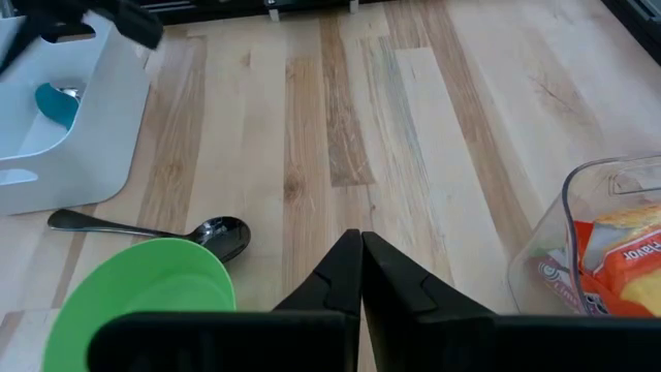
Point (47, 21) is 13.7 cm above the table.
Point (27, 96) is 2.4 cm above the table.
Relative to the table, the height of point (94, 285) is 4.1 cm.
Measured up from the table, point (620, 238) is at 7.6 cm.
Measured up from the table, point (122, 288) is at 2.5 cm.
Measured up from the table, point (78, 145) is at 7.0 cm.
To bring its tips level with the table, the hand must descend 15.8 cm.
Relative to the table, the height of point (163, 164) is 0.0 cm.
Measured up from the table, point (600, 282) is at 7.4 cm.
